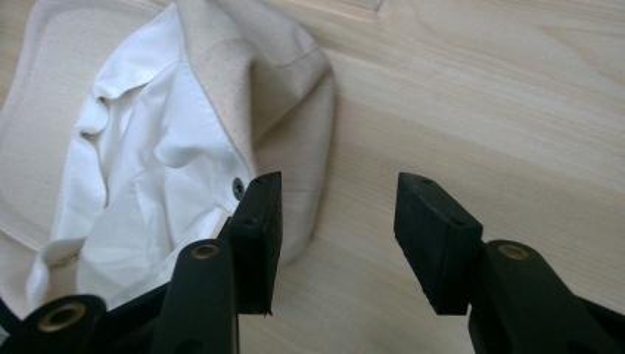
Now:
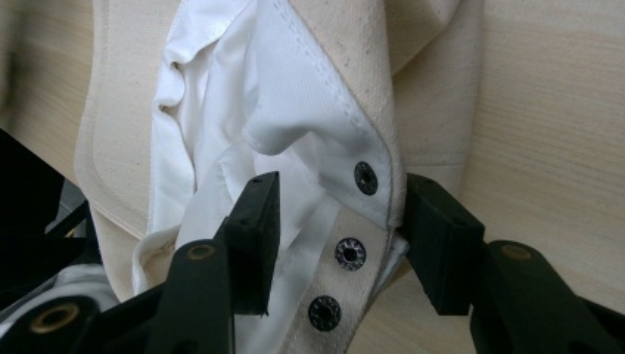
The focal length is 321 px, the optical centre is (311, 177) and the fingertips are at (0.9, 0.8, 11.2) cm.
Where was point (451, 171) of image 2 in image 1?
[309, 196]
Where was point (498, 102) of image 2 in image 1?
[346, 153]
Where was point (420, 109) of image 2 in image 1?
[293, 152]
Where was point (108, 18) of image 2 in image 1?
[38, 50]
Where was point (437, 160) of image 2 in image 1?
[299, 187]
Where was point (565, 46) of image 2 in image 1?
[383, 121]
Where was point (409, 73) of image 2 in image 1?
[283, 126]
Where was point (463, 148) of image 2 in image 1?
[318, 180]
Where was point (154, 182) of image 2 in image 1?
[62, 200]
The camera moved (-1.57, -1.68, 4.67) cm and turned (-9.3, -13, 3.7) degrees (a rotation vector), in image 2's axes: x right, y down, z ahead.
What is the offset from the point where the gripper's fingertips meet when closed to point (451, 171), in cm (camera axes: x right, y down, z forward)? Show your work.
In image 1: (309, 196)
Lens distortion: small
Without the rotation = (309, 196) rotated by (9.3, 13, -3.7) degrees = (383, 141)
Parallax in x = 383 - 451 = -68 px
Pixels from centre = 383 - 311 = 72 px
Depth = (focal length * move right - pixels from centre * move ahead) / parallax = (321 * (-1.57) - 72 * 4.67) / (-68) = (-503.97 - 336.24) / (-68) = -840.21 / (-68) = 12.4 cm
Right of the camera = (x - centre x) * depth / focal length = (451 - 311) * 12.4 / 321 = 5.4 cm
Down from the camera = (y - centre y) * depth / focal length = (171 - 177) * 12.4 / 321 = -0.2 cm
From the fingertips = (right, down, depth) - fingertips = (5.4, -0.2, 12.4) - (0.9, 0.8, 11.2) = (4.5, -1.0, 1.2) cm
Between the fingers? maybe
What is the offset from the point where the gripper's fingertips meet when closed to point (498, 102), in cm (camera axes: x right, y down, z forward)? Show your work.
In image 1: (346, 153)
Lens distortion: small
Without the rotation = (346, 153) rotated by (9.3, 13, -3.7) degrees = (422, 92)
Parallax in x = 422 - 498 = -76 px
Pixels from centre = 422 - 311 = 111 px
Depth = (focal length * move right - pixels from centre * move ahead) / parallax = (321 * (-1.57) - 111 * 4.67) / (-76) = (-503.97 - 518.37) / (-76) = -1022.34 / (-76) = 13.5 cm
Right of the camera = (x - centre x) * depth / focal length = (498 - 311) * 13.5 / 321 = 7.9 cm
Down from the camera = (y - centre y) * depth / focal length = (102 - 177) * 13.5 / 321 = -3.2 cm
From the fingertips = (right, down, depth) - fingertips = (7.9, -3.2, 13.5) - (0.9, 0.8, 11.2) = (7.0, -4.0, 2.3) cm
Between the fingers? no
